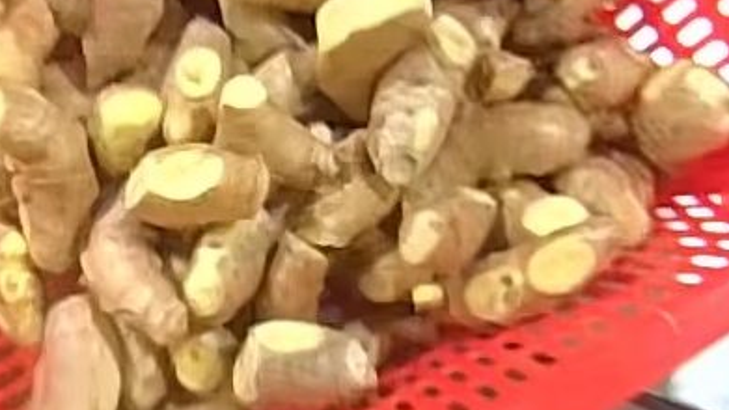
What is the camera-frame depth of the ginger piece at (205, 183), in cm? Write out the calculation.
Opposite edges: (122, 192), (270, 184)
Actual size across the line of sight ~ 5.8 cm
Size in pixels = sqrt((270 - 122)**2 + (192 - 184)**2) = 148 px
Focal length ~ 1080 px
Depth = focal length * actual size / size in pixels = 1080 * 5.8 / 148 = 42.3 cm
